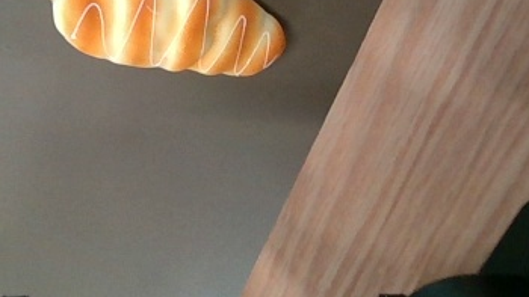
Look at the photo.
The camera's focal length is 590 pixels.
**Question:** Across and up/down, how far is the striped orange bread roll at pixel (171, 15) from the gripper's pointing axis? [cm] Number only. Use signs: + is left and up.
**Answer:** [+2.6, +6.5]

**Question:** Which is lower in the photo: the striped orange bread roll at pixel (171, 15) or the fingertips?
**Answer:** the fingertips

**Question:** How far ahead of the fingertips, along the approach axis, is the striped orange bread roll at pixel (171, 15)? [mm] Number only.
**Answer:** 162

